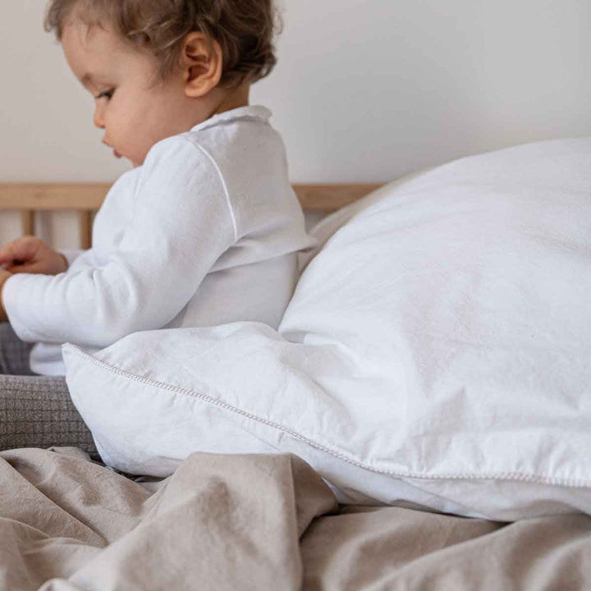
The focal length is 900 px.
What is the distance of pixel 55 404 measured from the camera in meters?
0.89

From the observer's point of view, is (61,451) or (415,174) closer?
(61,451)

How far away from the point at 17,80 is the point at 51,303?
0.55 metres

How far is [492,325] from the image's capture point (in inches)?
27.6

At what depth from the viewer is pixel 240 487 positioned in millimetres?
603

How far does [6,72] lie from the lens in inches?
52.9

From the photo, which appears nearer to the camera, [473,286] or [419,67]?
[473,286]

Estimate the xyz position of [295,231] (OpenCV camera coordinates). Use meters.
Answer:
(0.00, -0.07, 1.01)

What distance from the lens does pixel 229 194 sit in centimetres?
92

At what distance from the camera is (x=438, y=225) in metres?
0.83

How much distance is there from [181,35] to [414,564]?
64 cm

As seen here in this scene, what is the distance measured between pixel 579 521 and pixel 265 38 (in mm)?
653

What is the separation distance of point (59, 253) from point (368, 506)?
69 cm

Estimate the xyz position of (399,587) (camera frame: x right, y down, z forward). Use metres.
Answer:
(0.06, 0.18, 0.55)

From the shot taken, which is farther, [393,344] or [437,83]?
[437,83]

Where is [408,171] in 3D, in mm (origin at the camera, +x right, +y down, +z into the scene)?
(166, -183, 1318)

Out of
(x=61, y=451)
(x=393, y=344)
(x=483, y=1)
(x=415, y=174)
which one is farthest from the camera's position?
(x=483, y=1)

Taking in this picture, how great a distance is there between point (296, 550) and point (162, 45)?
0.61 meters

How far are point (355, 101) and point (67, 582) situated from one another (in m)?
0.93

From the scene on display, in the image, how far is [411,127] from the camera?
4.27ft

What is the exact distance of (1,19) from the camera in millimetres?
1324

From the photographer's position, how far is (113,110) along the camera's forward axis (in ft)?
3.37

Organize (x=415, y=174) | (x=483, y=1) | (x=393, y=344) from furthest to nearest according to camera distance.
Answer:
(x=483, y=1) > (x=415, y=174) > (x=393, y=344)
